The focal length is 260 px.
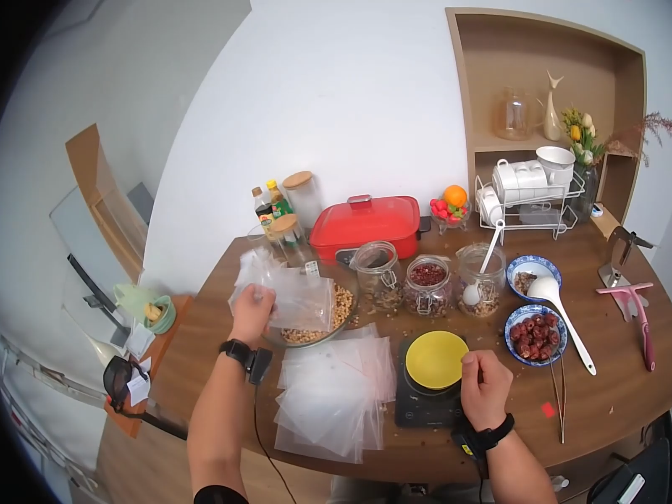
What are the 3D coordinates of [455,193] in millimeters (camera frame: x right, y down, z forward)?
(348, -174, 692)

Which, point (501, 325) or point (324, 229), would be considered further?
point (324, 229)

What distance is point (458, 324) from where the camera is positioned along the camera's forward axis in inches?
20.13

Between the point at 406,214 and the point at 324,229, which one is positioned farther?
the point at 324,229

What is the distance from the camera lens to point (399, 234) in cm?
68.1

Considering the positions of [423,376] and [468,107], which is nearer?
[423,376]

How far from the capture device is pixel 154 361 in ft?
3.453

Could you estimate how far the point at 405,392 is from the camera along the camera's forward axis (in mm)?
421

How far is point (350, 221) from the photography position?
0.746m

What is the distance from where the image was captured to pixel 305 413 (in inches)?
17.92

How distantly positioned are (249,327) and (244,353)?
5.1 centimetres

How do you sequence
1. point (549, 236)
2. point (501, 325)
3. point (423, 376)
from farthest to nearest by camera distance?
point (549, 236), point (501, 325), point (423, 376)

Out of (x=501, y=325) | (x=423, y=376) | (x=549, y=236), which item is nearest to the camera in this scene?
(x=423, y=376)

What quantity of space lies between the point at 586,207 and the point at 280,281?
0.977 m

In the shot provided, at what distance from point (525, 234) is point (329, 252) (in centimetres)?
60.2

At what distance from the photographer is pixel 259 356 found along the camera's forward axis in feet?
1.400

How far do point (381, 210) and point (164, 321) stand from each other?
1.379 meters

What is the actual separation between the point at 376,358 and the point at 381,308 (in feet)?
0.518

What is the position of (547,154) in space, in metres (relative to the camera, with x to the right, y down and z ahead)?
(0.544, -0.269, 0.476)

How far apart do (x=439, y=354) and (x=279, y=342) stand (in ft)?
1.231

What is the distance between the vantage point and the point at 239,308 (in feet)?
1.545

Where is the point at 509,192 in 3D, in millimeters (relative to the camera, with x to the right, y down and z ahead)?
(437, -158, 541)

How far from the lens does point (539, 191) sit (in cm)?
51.3
